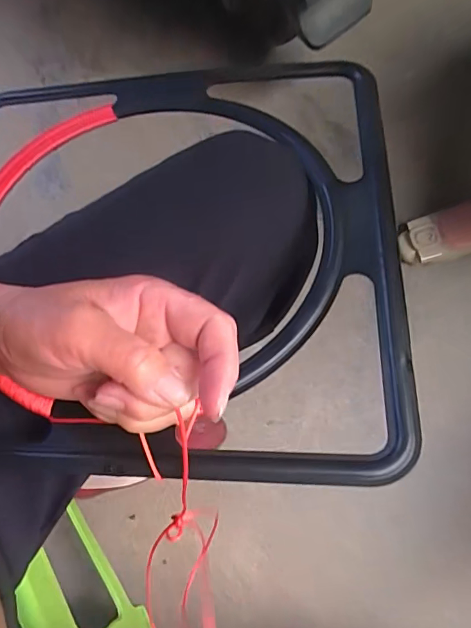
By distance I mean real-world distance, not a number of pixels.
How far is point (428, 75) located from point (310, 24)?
1.152ft

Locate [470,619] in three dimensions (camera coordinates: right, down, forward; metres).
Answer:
(0.311, 0.424, 0.585)

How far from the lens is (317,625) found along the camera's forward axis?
1.856 feet

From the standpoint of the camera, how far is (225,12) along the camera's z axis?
3.374 ft

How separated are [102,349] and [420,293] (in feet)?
2.383

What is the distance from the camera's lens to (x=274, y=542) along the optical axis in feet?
1.998

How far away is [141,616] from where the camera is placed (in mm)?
532

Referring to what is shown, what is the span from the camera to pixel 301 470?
0.746 feet

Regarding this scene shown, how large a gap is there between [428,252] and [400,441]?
0.634 meters

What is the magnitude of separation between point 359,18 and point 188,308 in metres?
0.800

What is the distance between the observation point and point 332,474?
22.6cm

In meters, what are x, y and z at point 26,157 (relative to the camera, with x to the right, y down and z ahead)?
(-0.167, -0.112, 0.360)

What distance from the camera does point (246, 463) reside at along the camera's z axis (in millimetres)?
230

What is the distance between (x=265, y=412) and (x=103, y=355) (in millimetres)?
550

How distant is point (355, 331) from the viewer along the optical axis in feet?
2.588

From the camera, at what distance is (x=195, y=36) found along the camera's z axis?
1.041 m

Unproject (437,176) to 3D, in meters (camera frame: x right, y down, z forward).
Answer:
(0.370, -0.232, 0.959)
